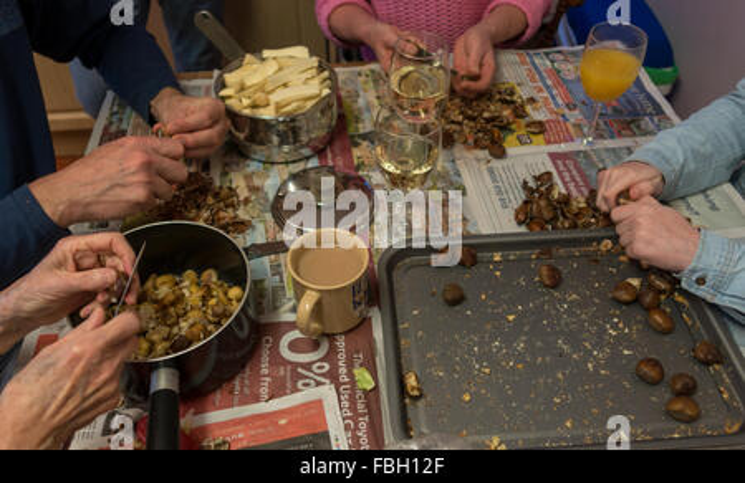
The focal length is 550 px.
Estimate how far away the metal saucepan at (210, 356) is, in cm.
80.1
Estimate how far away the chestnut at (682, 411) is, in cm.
77.5
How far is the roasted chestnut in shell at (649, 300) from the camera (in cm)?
89.5
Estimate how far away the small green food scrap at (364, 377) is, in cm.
84.2
